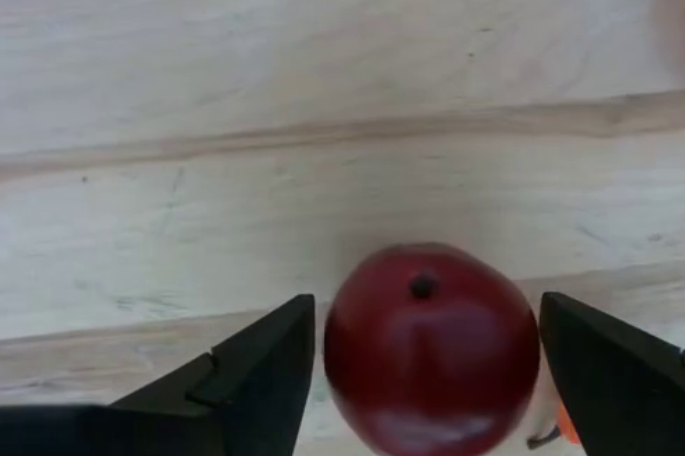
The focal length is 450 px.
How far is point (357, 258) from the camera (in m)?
0.12
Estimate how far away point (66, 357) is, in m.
0.13
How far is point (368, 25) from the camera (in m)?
0.10
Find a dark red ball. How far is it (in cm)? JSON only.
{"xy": [432, 351], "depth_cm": 8.7}
